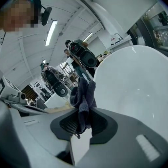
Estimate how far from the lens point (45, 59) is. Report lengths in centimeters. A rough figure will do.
About 298 centimeters from the camera.
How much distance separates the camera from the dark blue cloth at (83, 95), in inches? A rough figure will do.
Depth: 4 inches.
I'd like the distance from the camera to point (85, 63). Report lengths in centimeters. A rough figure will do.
That's 117 centimeters.
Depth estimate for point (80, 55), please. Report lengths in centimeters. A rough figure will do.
111 centimeters from the camera.
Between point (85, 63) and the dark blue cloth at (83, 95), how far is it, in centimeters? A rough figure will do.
The distance is about 118 centimeters.
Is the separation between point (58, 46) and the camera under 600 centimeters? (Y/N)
Y
